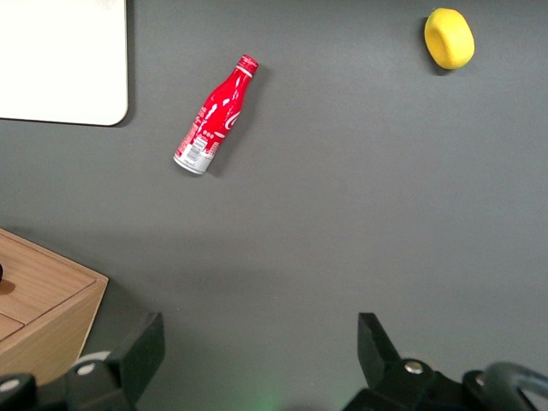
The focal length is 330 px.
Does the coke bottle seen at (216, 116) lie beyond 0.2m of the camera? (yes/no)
Yes.

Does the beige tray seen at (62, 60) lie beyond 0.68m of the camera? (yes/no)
No.

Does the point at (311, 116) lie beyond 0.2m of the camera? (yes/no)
Yes.

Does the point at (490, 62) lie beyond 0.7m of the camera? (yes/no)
No.

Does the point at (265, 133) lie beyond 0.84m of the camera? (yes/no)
No.

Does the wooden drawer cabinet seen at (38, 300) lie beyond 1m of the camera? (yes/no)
No.

